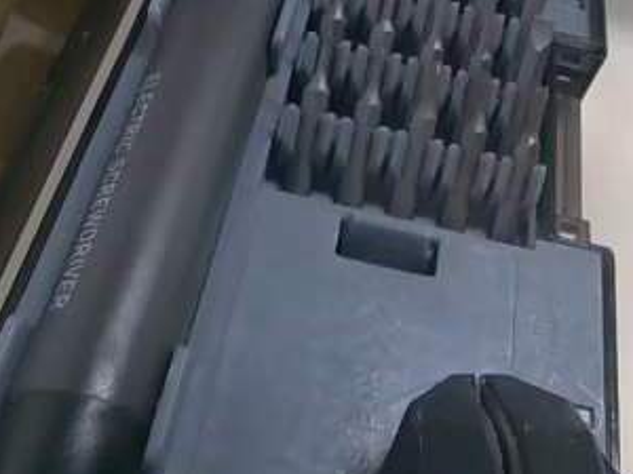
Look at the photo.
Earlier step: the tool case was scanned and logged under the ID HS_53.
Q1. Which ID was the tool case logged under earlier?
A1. The tool case was logged under the ID HS_53.

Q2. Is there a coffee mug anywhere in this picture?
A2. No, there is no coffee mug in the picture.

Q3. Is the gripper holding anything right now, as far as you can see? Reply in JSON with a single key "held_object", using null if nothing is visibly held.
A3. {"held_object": null}

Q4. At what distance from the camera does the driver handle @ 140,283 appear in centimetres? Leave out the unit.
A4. 10.2

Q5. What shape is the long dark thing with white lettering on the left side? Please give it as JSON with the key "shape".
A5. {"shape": "cylinder"}

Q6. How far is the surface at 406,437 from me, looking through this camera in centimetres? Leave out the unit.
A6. 8.2

